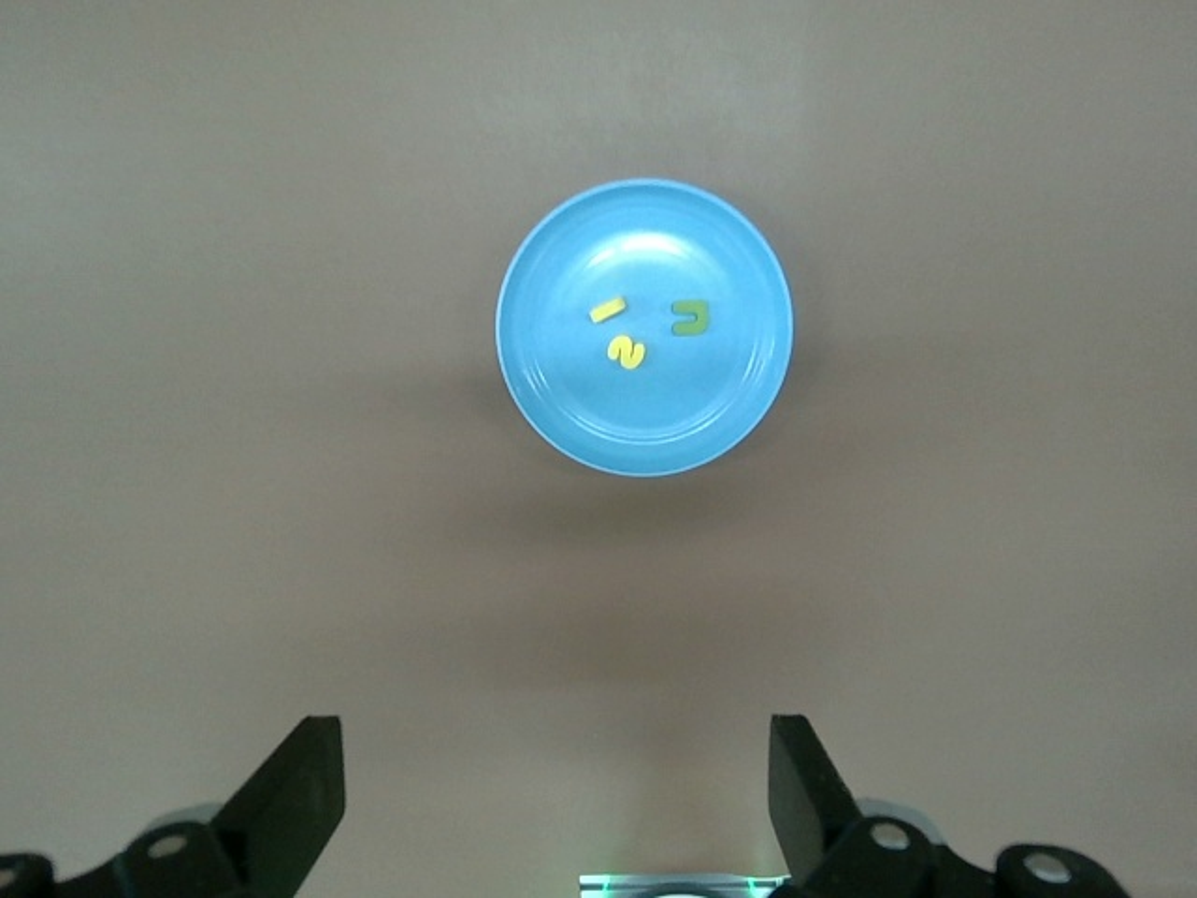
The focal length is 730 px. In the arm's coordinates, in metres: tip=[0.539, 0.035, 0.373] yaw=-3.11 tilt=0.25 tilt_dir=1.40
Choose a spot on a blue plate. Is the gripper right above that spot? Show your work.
Blue plate: pixel (646, 317)
Going straight down, the gripper lands at: (615, 377)
Gap right in the picture ≈ 0.021 m
Gap up in the picture ≈ 0.041 m
Picture right, in the arm's axes = (cos(yaw), sin(yaw)) = (cos(-3.11), sin(-3.11)) = (-1.000, -0.032)
Picture up, in the arm's axes = (-sin(yaw), cos(yaw)) = (0.032, -1.000)
Move = gap right * picture right + gap up * picture up = 0.021 * (-1.000, -0.032) + 0.041 * (0.032, -1.000) = (-0.020, -0.042) m
Goal = tip + move = (0.539, 0.035) + (-0.020, -0.042) = (0.519, -0.007) m
Distance to move = sqrt((-0.020)^2 + (-0.042)^2) = 0.047 m
Lined up (within 0.02 m)? 0.047 >= 0.02, so no
